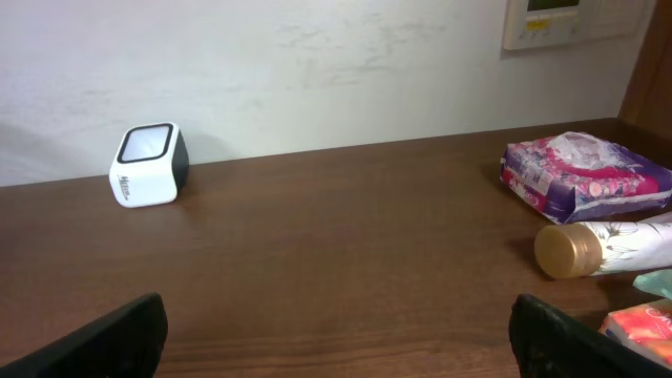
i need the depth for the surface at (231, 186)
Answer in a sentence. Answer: That's 21.5 inches.
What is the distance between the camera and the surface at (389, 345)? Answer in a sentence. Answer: Its depth is about 10.7 inches.
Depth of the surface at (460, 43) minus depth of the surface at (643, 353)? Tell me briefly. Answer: Roughly 13.6 inches farther from the camera.
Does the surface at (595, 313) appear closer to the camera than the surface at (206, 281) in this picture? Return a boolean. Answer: True
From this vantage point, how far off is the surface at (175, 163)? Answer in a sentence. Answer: Its depth is about 20.6 inches.
